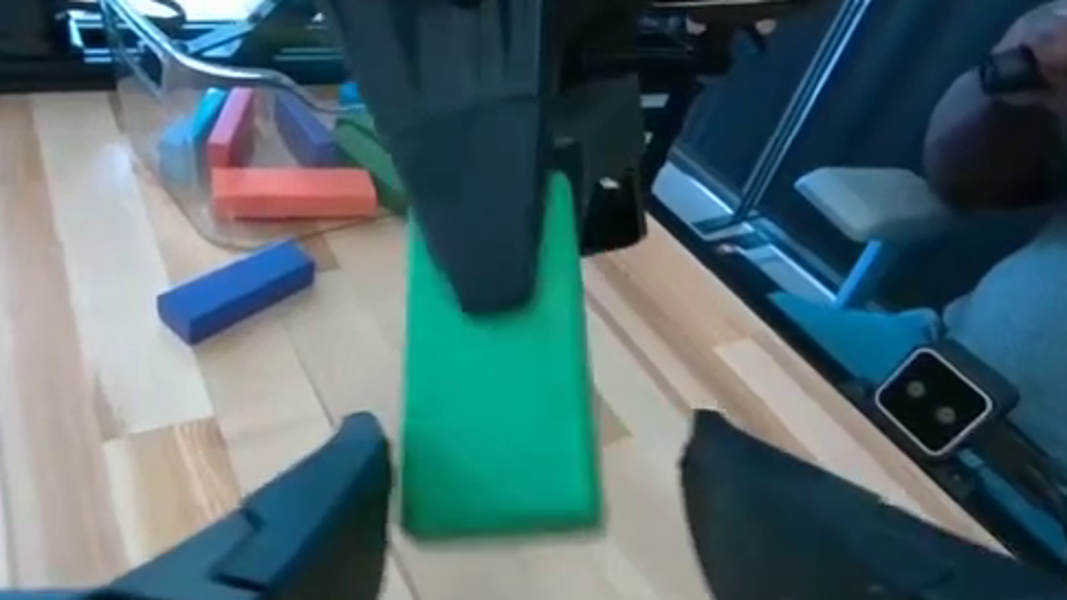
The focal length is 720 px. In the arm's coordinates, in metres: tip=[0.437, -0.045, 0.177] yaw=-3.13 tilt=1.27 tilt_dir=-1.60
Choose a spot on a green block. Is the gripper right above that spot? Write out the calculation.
Green block: pixel (498, 478)
Spot straight below the gripper: (534, 452)
Error right in the image ~ -0.005 m
Error up in the image ~ -0.006 m
Image right, in the arm's axes = (cos(yaw), sin(yaw)) = (cos(-3.13), sin(-3.13)) = (-1.000, -0.012)
Image up, in the arm's axes = (-sin(yaw), cos(yaw)) = (0.012, -1.000)
Move = error right * image right + error up * image up = -0.005 * (-1.000, -0.012) + (-0.006) * (0.012, -1.000) = (0.005, 0.006) m
New position = tip + move = (0.437, -0.045) + (0.005, 0.006) = (0.442, -0.039) m
Distance to move = sqrt(0.005**2 + 0.006**2) = 0.008 m
Lined up (within 0.02 m)? 0.008 < 0.02, so yes
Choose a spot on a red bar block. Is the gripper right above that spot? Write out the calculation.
Red bar block: pixel (258, 192)
Spot straight below the gripper: (534, 452)
Error right in the image ~ -0.115 m
Error up in the image ~ 0.283 m
Image right, in the arm's axes = (cos(yaw), sin(yaw)) = (cos(-3.13), sin(-3.13)) = (-1.000, -0.012)
Image up, in the arm's axes = (-sin(yaw), cos(yaw)) = (0.012, -1.000)
Move = error right * image right + error up * image up = -0.115 * (-1.000, -0.012) + 0.283 * (0.012, -1.000) = (0.118, -0.282) m
New position = tip + move = (0.437, -0.045) + (0.118, -0.282) = (0.555, -0.327) m
Distance to move = sqrt(0.118**2 + (-0.282)**2) = 0.306 m
Lined up (within 0.02 m)? 0.306 >= 0.02, so no
